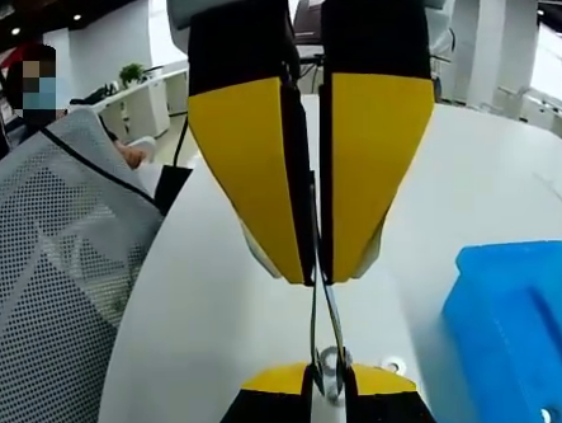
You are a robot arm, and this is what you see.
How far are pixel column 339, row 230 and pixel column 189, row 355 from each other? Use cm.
14.6 cm
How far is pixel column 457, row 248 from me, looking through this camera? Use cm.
19.8 cm
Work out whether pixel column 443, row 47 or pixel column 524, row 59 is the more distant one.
pixel column 524, row 59
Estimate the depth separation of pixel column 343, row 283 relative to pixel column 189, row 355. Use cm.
3.5 cm
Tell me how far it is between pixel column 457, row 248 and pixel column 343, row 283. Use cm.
11.3 cm
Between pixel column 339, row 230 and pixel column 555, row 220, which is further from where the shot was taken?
pixel column 555, row 220
